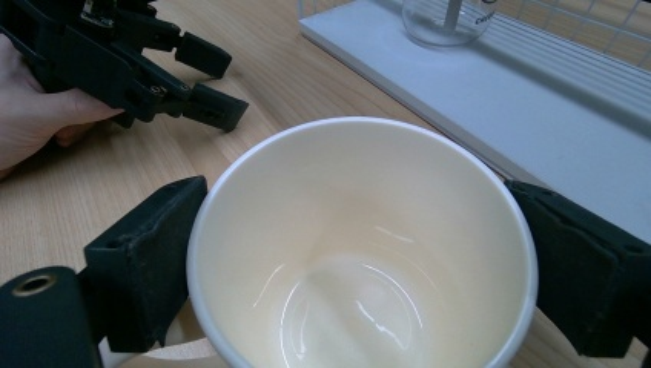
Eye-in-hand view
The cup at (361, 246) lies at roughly 13.2 centimetres from the camera.
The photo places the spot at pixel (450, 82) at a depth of 24.3 centimetres.
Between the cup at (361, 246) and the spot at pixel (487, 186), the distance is 5.8 centimetres.
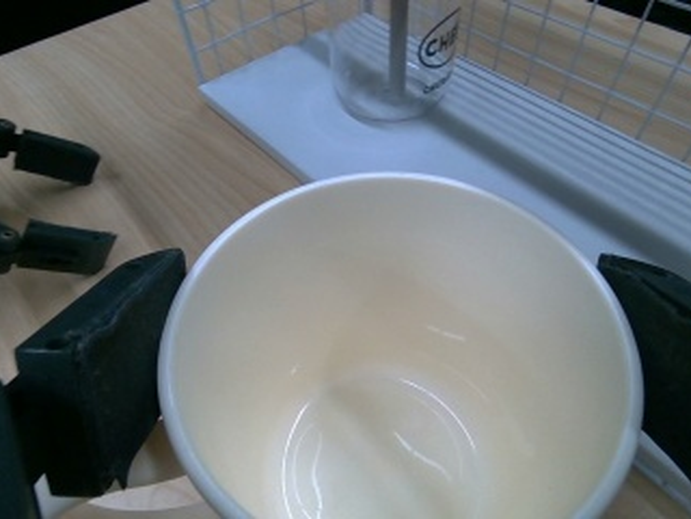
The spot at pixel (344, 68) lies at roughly 25.8 centimetres from the camera.
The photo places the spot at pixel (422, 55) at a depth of 23.9 centimetres.
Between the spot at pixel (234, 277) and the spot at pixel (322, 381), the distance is 5.0 centimetres.
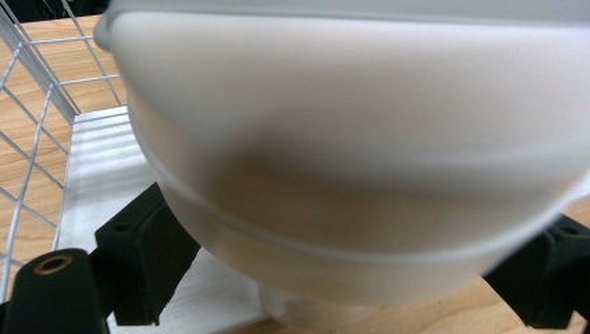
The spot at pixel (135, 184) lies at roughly 16.2 centimetres from the camera.
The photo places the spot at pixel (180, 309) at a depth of 12.6 centimetres.
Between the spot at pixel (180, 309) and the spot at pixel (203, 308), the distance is 1.0 centimetres.
